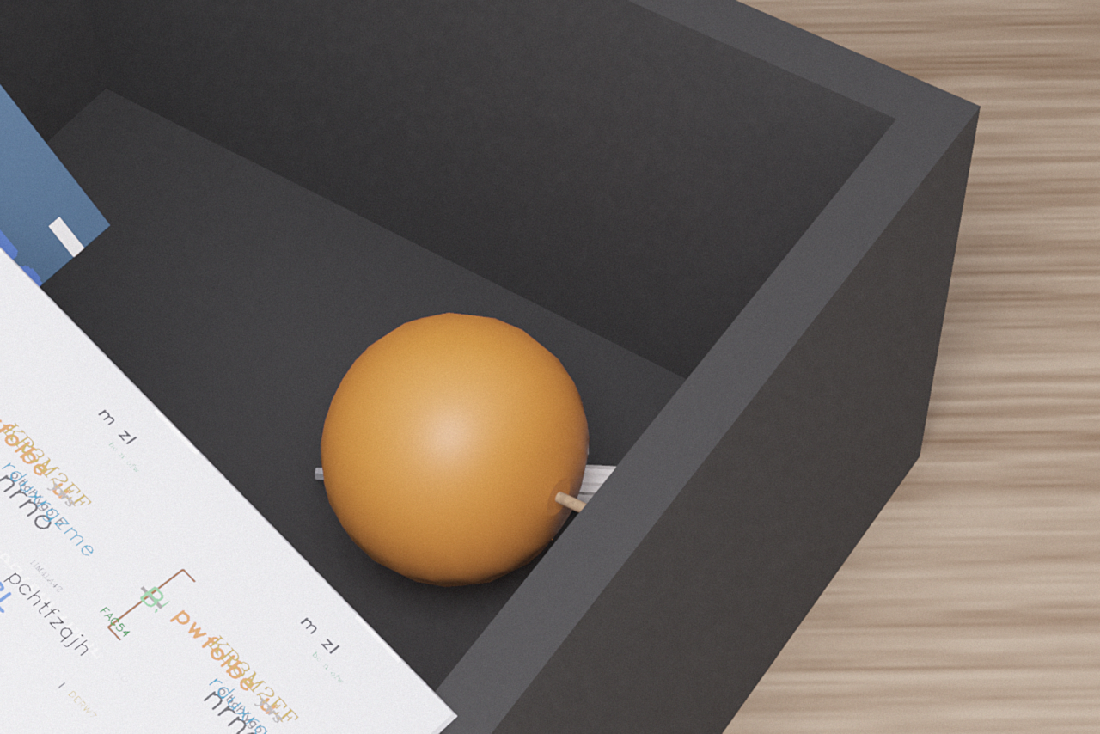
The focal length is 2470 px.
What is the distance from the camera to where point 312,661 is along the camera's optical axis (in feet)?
1.353

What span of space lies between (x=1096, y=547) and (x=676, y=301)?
115 millimetres

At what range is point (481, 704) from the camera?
420mm

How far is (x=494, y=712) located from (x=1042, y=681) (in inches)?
7.40

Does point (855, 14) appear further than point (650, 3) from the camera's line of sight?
Yes

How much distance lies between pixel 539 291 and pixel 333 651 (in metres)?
0.223

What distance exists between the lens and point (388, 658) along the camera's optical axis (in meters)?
0.418

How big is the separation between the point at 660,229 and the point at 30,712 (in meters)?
0.235

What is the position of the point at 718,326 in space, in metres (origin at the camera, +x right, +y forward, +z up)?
(0.040, 0.591, 0.010)

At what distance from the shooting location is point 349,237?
645 mm

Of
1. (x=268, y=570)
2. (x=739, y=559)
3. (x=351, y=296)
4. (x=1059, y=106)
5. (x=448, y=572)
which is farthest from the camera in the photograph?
(x=1059, y=106)

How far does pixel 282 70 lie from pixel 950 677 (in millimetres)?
225

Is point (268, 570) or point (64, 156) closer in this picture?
point (268, 570)

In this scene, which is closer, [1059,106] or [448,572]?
[448,572]

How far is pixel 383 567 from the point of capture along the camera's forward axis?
0.579 m

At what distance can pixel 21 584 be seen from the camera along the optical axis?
15.71 inches

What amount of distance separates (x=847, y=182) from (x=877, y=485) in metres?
0.106

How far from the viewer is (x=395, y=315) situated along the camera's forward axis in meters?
0.628

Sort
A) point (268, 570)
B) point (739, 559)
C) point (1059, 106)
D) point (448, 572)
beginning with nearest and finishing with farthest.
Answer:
point (268, 570) → point (739, 559) → point (448, 572) → point (1059, 106)

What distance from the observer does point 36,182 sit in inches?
19.05

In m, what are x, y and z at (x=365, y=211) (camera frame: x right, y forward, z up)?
(-0.048, 0.647, 0.041)

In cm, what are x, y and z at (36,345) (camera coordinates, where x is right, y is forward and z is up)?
(-8.8, 42.4, 0.4)

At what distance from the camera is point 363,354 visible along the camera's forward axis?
1.801ft
